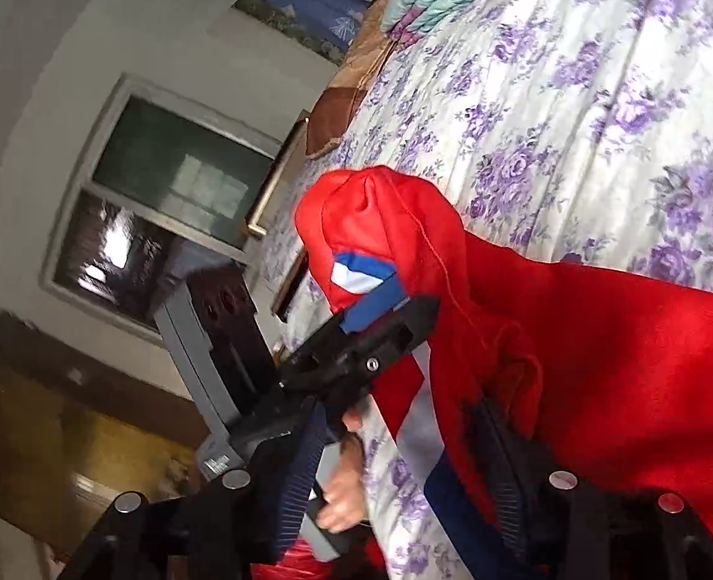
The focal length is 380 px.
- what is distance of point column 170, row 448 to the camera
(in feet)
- Around 5.0 ft
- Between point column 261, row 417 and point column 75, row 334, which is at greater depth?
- Point column 75, row 334
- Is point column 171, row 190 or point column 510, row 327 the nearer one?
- Point column 510, row 327
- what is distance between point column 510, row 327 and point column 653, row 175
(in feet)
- Around 0.3 ft
